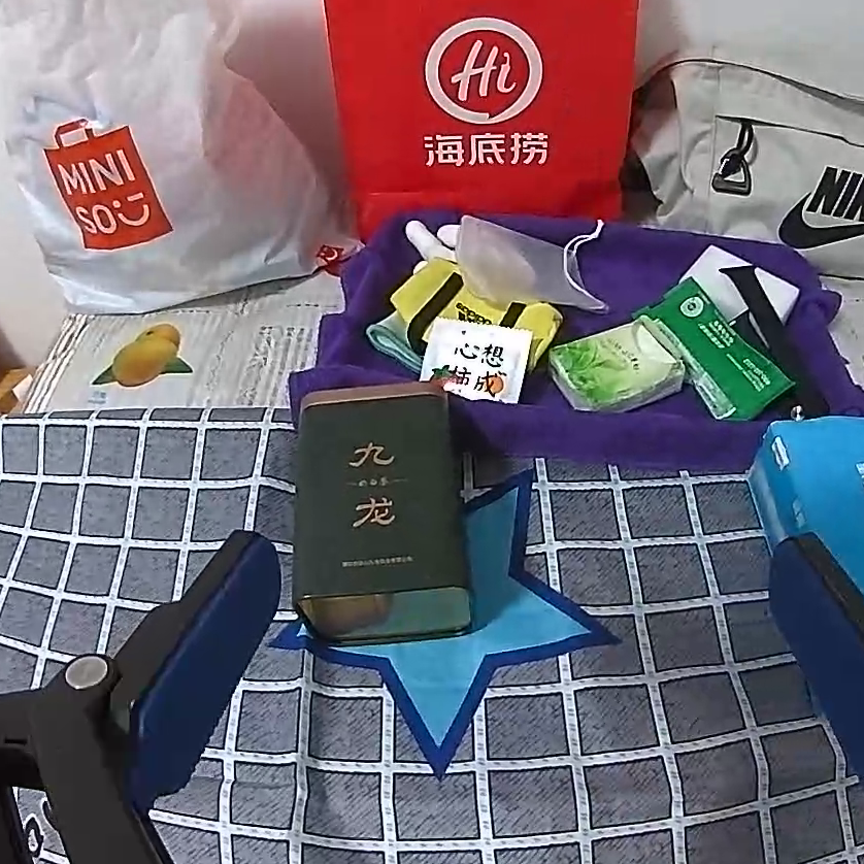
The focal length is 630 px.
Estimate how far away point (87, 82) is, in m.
0.303
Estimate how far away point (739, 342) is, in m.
0.413
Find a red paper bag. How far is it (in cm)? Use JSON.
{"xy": [480, 34], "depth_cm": 40.9}
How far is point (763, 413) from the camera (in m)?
0.391
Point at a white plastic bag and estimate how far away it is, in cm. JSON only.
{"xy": [165, 188], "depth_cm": 36.6}
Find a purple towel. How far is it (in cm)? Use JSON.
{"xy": [629, 263], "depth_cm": 50.6}
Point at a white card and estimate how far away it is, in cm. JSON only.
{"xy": [474, 360], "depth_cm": 38.7}
